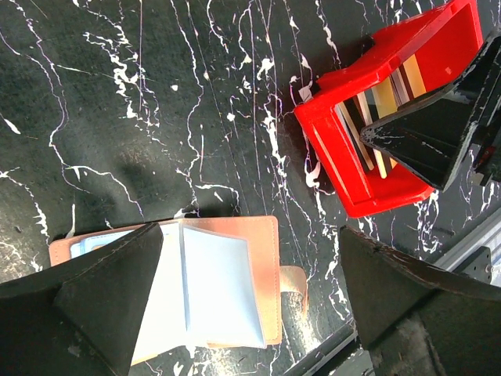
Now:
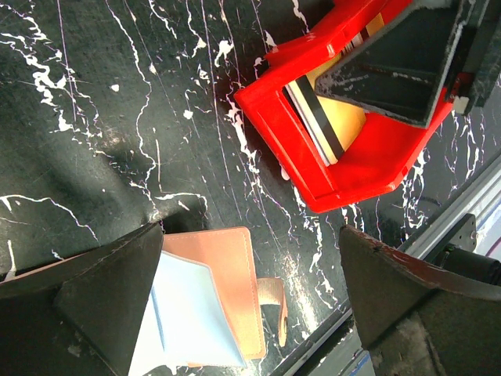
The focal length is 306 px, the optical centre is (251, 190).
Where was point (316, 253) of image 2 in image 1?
[332, 261]
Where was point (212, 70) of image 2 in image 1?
[254, 82]
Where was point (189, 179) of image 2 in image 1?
[225, 174]
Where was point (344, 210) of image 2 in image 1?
[361, 223]
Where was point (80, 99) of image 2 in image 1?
[146, 94]
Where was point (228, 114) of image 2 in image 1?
[264, 121]
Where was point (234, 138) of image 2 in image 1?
[267, 142]
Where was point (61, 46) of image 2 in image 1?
[138, 50]
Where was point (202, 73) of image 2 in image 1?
[246, 83]
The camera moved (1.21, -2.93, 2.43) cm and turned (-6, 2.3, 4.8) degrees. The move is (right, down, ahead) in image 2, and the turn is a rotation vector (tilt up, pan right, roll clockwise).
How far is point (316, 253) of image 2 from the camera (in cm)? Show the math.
Match in image 1: (332, 261)
Lens distortion: small
With the camera's turn undone = (332, 261) rotated by (6, -2.3, -4.8) degrees = (322, 221)
Disparity in y = 221 - 253 = -32 px
Pixels from centre = 221 - 190 = 31 px
Depth = (focal length × move down - pixels from centre × move ahead) / disparity = (306 × (-2.93) - 31 × 2.43) / (-32) = (-896.58 - 75.33) / (-32) = -971.91 / (-32) = 30.4 cm
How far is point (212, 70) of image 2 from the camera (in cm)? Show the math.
Match in image 1: (254, 82)
Lens distortion: small
With the camera's turn undone = (254, 82) rotated by (6, -2.3, -4.8) degrees = (231, 45)
Disparity in y = 45 - 70 = -25 px
Pixels from centre = 45 - 190 = -145 px
Depth = (focal length × move down - pixels from centre × move ahead) / disparity = (306 × (-2.93) - (-145) × 2.43) / (-25) = (-896.58 - (-352.35)) / (-25) = -544.23 / (-25) = 21.8 cm
